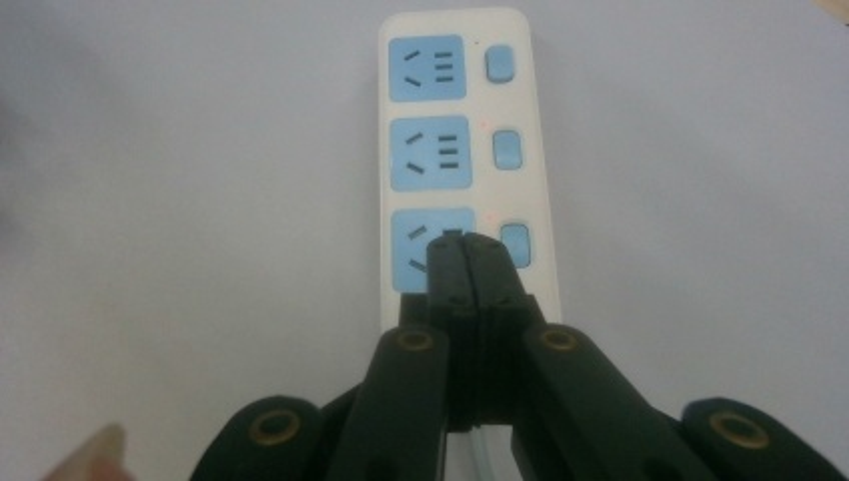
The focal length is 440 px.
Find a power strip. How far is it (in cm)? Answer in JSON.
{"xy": [463, 185], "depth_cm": 18.4}
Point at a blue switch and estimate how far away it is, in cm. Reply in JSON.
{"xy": [499, 53], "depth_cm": 19.8}
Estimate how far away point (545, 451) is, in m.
0.065
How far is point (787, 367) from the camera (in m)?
0.191
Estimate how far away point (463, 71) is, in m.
0.197
